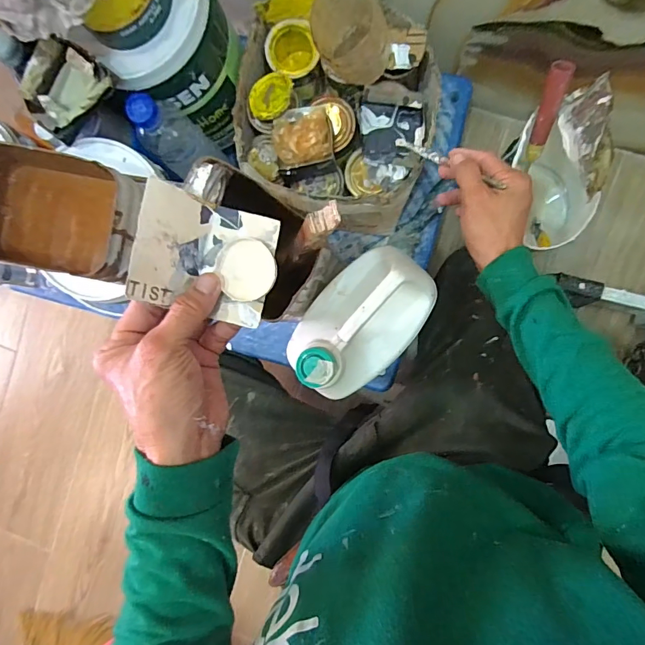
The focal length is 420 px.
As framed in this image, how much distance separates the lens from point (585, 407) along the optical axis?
0.346 metres

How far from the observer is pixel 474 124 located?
75.7 cm

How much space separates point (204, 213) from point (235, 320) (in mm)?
75

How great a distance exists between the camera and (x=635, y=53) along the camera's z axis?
0.514 meters

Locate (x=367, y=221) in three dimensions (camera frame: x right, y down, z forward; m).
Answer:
(0.064, -0.134, 0.588)

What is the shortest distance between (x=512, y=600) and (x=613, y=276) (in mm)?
652

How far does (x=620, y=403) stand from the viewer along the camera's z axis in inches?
12.95

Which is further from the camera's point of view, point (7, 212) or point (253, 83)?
point (253, 83)

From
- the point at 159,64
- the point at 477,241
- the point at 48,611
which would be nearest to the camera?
the point at 477,241

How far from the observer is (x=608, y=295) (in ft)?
2.077

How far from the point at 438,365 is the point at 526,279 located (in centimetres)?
19.9

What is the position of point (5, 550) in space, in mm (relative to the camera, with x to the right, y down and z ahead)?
(-660, 483, 878)

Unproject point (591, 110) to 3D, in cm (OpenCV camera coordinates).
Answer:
(30.4, -23.3, 48.0)

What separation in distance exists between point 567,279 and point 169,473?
62.6 centimetres

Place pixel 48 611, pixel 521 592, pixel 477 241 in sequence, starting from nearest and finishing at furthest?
pixel 521 592 < pixel 477 241 < pixel 48 611

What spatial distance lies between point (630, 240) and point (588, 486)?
1.803 ft

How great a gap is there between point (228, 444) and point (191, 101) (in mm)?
424

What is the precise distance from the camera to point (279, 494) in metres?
0.521

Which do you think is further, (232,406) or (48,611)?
(48,611)

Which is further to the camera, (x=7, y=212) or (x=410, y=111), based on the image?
(x=410, y=111)

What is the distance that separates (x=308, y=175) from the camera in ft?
1.804

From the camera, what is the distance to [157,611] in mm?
268

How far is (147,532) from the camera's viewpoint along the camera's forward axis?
261 millimetres
